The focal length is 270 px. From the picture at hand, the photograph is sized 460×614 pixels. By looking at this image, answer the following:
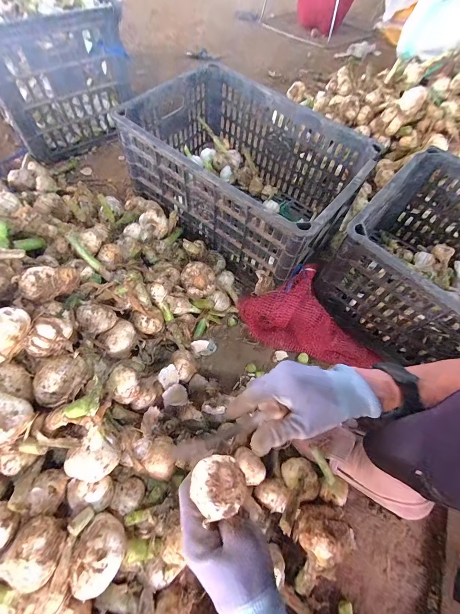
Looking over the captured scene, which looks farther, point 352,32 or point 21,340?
point 352,32

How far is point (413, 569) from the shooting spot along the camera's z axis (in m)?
0.398

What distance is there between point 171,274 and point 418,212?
547 mm

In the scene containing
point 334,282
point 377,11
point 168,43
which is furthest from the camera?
point 377,11

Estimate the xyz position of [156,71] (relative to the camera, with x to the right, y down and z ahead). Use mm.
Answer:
(-282, -904, 1053)

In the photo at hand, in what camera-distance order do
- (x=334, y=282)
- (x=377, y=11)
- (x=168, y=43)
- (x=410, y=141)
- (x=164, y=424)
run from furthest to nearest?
(x=377, y=11) → (x=168, y=43) → (x=410, y=141) → (x=334, y=282) → (x=164, y=424)

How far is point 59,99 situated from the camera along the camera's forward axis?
666 mm

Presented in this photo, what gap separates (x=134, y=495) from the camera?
0.348 meters

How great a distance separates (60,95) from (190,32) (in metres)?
0.987

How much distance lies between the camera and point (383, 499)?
0.393 meters

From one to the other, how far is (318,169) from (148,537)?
72.5 centimetres

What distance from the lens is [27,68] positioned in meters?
0.594

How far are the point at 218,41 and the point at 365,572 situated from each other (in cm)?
181.1

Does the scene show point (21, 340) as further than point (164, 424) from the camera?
No

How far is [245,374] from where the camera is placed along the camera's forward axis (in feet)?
1.721

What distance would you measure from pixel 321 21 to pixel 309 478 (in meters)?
2.045

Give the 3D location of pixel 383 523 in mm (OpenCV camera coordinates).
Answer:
(235, 331, 420)

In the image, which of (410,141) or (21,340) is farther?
(410,141)

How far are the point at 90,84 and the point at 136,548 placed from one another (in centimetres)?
94.7

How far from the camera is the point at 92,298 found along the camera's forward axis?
396 millimetres

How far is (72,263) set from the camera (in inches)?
15.84

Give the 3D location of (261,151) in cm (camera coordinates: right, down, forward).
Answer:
(7.7, -38.3, 67.8)

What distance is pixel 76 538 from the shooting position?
29.0 centimetres
